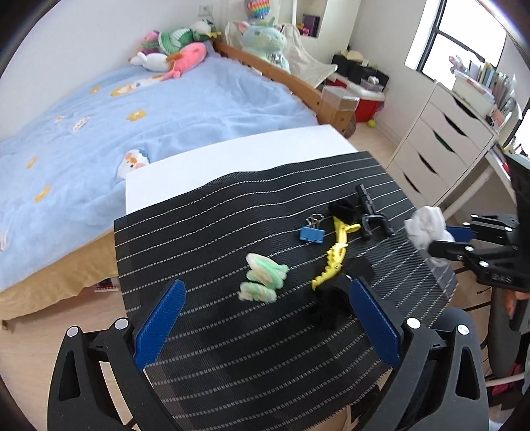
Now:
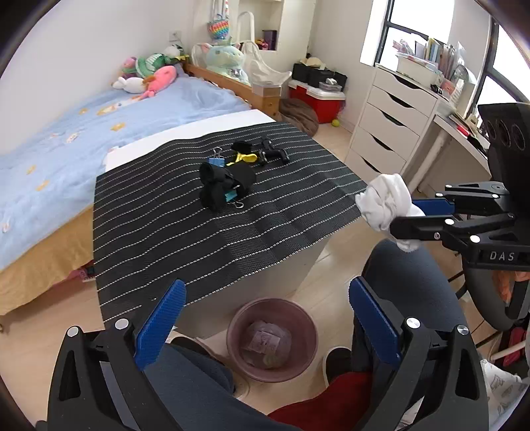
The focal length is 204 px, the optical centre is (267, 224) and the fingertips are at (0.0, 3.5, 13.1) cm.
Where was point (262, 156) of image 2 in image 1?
[365, 227]
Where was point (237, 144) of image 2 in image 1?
[338, 206]
